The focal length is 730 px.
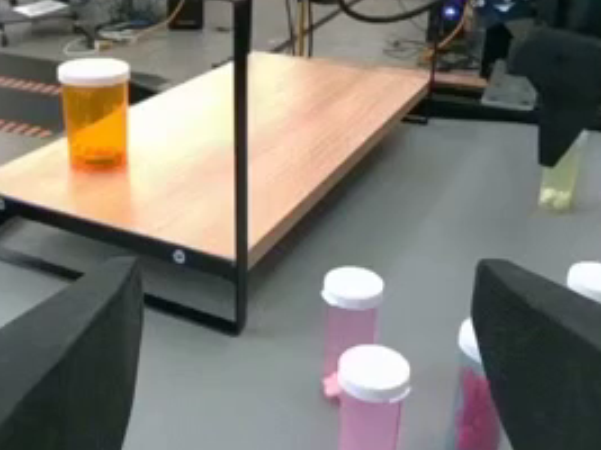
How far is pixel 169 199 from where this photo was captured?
44.8 centimetres

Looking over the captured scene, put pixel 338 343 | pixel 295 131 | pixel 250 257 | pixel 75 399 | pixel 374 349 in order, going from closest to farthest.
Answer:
pixel 75 399
pixel 374 349
pixel 338 343
pixel 250 257
pixel 295 131

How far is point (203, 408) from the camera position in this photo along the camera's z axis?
0.362 meters

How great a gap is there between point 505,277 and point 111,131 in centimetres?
41.9

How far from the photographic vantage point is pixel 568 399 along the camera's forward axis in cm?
8.4

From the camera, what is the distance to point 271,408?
1.198 ft

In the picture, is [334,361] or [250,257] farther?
[250,257]

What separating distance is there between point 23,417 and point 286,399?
0.317 meters

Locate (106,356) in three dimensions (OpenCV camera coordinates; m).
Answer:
(-0.023, 0.015, 0.086)

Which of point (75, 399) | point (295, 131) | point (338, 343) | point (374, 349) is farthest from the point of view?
point (295, 131)

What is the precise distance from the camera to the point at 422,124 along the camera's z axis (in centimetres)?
72.7

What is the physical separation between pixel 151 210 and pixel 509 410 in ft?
1.166

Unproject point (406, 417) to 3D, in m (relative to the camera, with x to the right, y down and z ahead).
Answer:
(0.050, 0.092, 0.366)

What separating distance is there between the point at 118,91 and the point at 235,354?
0.638ft

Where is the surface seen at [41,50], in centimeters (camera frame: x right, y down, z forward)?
(-117.1, -78.7, 316.1)

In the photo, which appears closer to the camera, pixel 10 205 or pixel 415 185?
pixel 10 205

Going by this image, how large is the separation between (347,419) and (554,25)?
0.281 metres

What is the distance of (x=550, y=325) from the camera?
8.7cm

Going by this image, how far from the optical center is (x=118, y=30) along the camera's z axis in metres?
3.343

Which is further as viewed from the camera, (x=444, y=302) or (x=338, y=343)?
(x=444, y=302)

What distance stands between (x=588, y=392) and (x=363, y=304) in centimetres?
25.3

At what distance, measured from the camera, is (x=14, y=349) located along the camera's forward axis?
0.074 meters

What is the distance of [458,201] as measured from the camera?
0.581m
